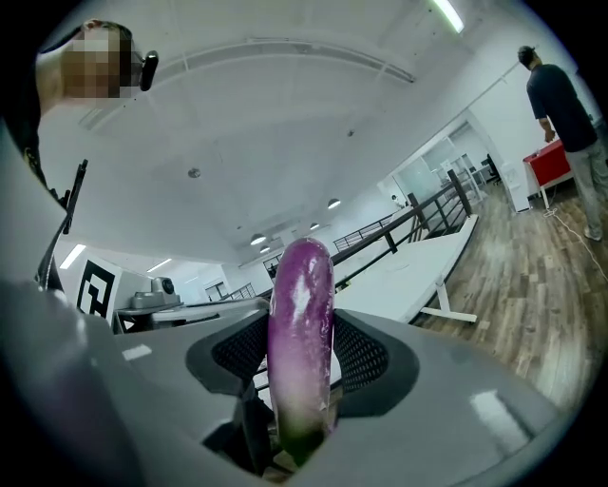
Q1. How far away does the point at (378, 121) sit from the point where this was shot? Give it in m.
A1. approximately 3.109 meters

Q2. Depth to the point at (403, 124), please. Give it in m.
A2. approximately 2.614 meters

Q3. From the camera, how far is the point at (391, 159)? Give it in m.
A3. approximately 3.524 meters

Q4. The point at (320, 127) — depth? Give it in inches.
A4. approximately 107.0 inches

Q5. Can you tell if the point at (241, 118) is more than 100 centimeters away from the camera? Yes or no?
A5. yes

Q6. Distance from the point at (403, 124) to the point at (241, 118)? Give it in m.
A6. approximately 3.769 meters

